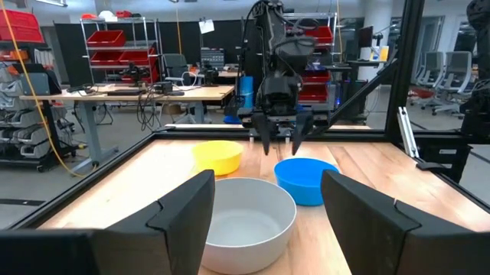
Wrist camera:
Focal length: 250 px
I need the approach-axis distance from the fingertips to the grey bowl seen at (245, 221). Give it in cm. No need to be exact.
Looks like 22 cm.
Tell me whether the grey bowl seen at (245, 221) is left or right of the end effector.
For the grey bowl seen at (245, 221), it's left.
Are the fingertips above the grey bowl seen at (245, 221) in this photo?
Yes.
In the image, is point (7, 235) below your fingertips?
Yes.
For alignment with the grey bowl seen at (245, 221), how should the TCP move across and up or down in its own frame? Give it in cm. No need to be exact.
Shift 1 cm left and 20 cm down.
